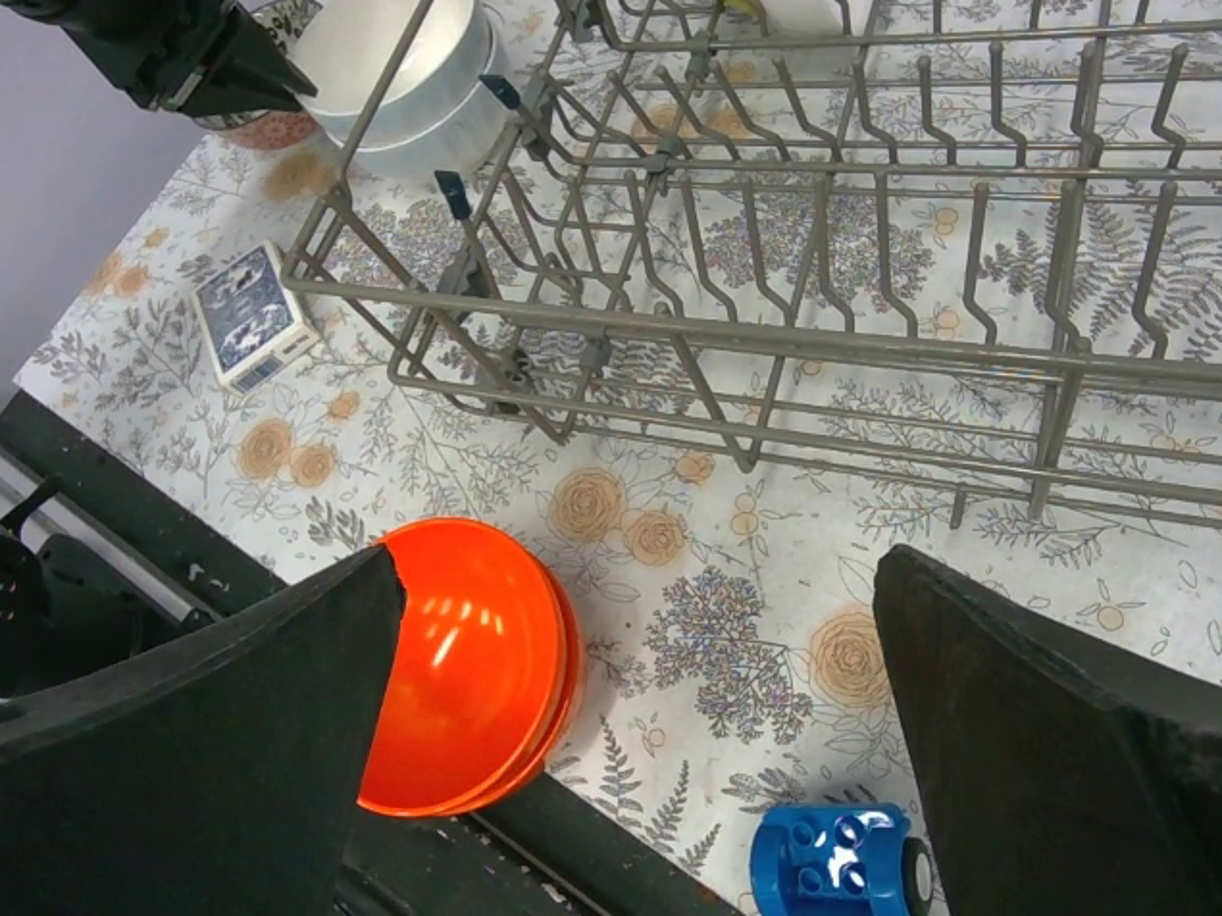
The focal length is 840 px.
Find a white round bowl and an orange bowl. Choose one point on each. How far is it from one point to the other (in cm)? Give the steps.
White round bowl: pixel (453, 145), depth ≈ 48.1 cm
Orange bowl: pixel (470, 699), depth ≈ 33.7 cm
Difference across the image ≈ 28.3 cm
Depth difference = 48.1 − 33.7 = 14.4 cm
Total distance = √(difference across the image² + depth difference²) = √(28.3² + 14.4²) = 31.8 cm
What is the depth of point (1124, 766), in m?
0.072
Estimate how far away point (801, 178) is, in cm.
45.0
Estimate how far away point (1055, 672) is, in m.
0.087
